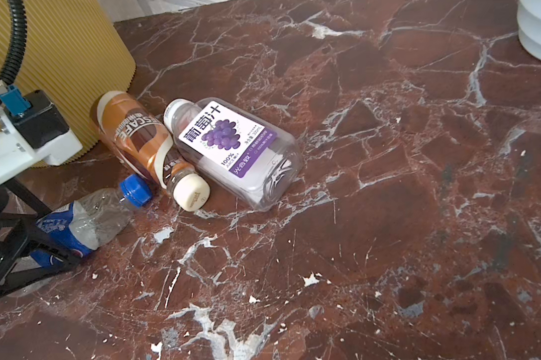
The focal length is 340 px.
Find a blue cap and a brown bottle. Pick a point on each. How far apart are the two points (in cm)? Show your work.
Blue cap: at (135, 188), depth ≈ 33.4 cm
Brown bottle: at (138, 138), depth ≈ 33.3 cm
Offset across the image ≈ 4.6 cm
Depth offset = 33.4 - 33.3 = 0.1 cm
Total distance = sqrt(offset across the image^2 + depth offset^2) = sqrt(4.6^2 + 0.1^2) = 4.6 cm
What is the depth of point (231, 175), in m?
0.293
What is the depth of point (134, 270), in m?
0.323
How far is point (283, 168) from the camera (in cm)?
29.9
